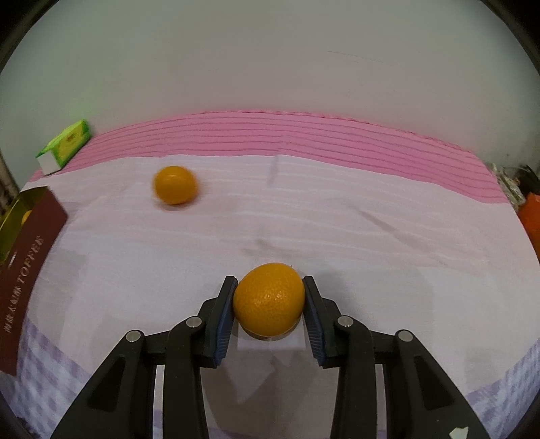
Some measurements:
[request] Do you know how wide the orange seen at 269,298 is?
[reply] 1.4 inches
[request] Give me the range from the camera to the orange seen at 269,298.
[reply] 3.8 inches
